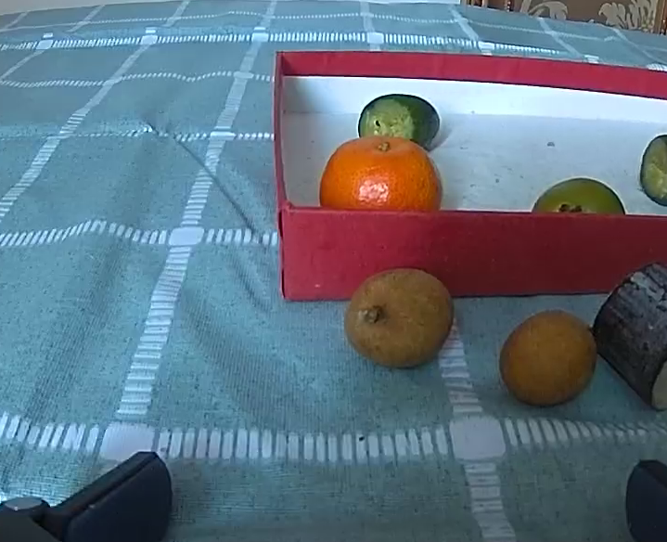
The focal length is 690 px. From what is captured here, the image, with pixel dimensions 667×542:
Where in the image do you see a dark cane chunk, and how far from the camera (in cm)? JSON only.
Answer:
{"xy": [664, 334], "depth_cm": 17.0}

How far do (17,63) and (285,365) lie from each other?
0.41 metres

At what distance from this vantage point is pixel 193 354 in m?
0.20

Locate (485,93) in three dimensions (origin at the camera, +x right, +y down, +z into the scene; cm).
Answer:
(8.4, -10.1, 37.5)

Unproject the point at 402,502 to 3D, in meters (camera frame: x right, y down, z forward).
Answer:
(0.016, 0.054, 0.156)

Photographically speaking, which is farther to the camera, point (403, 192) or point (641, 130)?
point (641, 130)

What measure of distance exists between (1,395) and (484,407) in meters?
0.14

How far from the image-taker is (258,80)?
0.43m

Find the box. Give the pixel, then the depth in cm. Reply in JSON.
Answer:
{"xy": [604, 258], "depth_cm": 21.9}

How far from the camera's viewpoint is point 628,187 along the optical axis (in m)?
0.31

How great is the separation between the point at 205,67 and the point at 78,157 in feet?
0.53

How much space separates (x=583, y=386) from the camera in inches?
7.00

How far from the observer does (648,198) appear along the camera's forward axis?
300mm

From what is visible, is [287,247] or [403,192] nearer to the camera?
[287,247]

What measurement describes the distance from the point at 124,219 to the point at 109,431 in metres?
0.12

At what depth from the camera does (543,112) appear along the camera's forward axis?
1.244 ft

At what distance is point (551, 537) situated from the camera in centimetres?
14.6

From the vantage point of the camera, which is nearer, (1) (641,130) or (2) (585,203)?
(2) (585,203)

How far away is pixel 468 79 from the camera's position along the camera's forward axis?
37.2cm
